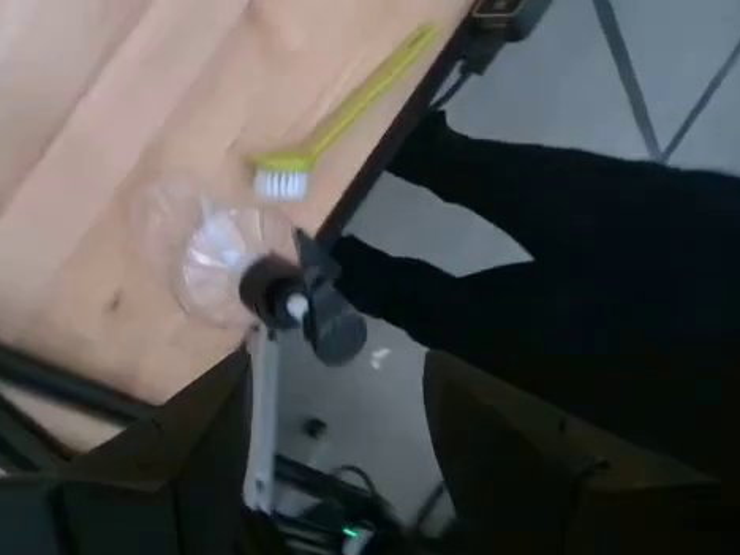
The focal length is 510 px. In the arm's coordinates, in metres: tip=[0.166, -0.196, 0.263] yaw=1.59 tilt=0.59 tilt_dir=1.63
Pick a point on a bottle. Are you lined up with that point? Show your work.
Bottle: at (220, 260)
Going straight down, the gripper lands at: (74, 205)
Offset right in the picture ~ 0.039 m
Offset up in the picture ~ -0.013 m
Picture right, in the arm's axes = (cos(yaw), sin(yaw)) = (cos(1.59), sin(1.59)) = (-0.019, 1.000)
Picture up, in the arm's axes = (-sin(yaw), cos(yaw)) = (-1.000, -0.019)
Move = offset right * picture right + offset up * picture up = 0.039 * (-0.019, 1.000) + (-0.013) * (-1.000, -0.019) = (0.012, 0.039) m
Goal = tip + move = (0.166, -0.196) + (0.012, 0.039) = (0.178, -0.157) m
Length of the move = sqrt(0.012**2 + 0.039**2) = 0.041 m
Lined up (within 0.02 m)? 0.041 >= 0.02, so no
